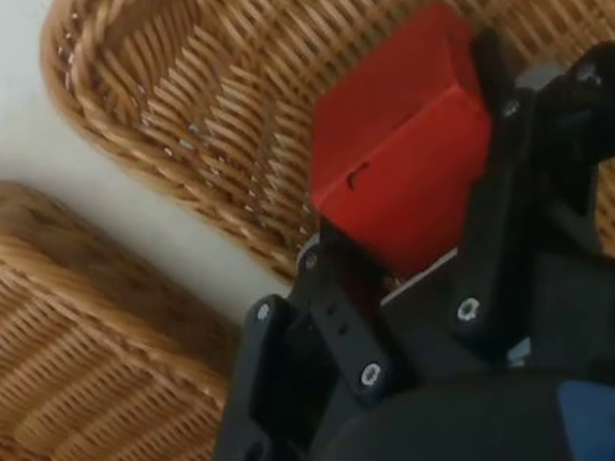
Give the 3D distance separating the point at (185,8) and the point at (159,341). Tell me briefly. Looks like 4.9 in.
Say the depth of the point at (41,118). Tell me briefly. 13.6 in, roughly.
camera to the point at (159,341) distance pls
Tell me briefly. About 13.3 in from the camera.
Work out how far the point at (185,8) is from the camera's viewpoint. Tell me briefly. Roughly 11.4 in.
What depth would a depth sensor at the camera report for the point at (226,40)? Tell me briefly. Close to 12.1 in.
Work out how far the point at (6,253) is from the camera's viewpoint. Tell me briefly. Maybe 12.2 in.
